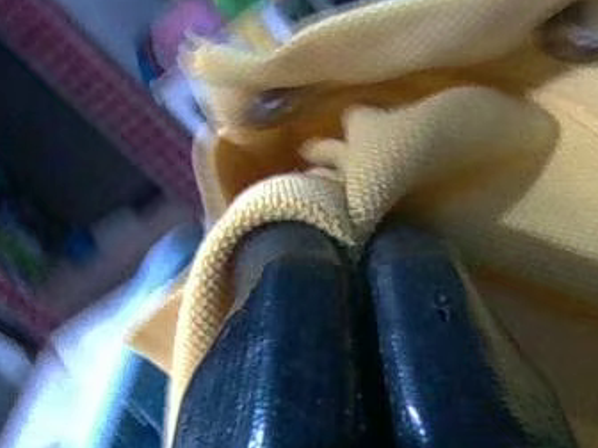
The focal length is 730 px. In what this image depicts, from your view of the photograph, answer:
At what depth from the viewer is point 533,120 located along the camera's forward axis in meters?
0.10

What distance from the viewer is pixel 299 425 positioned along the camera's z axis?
59 mm

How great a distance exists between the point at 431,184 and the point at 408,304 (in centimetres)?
3.0

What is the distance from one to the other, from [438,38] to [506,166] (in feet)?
0.07

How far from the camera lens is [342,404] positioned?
6.1 cm

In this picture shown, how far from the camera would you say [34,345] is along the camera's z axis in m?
1.10

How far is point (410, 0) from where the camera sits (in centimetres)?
9.2

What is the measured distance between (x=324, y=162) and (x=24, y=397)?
1005 millimetres

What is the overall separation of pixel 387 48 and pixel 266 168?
0.088 feet

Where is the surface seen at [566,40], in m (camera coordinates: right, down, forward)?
(0.038, -0.026, 0.100)

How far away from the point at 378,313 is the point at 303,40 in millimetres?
40

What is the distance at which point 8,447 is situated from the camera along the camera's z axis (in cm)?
92.8

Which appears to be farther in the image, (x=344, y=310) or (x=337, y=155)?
(x=337, y=155)

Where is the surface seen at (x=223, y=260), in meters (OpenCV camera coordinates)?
(-0.009, 0.004, 0.087)

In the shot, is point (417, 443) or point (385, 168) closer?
point (417, 443)

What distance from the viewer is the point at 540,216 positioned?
0.332ft

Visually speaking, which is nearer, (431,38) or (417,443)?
(417,443)

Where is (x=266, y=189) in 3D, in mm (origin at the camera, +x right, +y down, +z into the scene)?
(-4, -4, 87)

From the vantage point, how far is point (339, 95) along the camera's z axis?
0.10 m

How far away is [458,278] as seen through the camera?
74mm

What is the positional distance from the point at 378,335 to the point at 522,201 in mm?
41
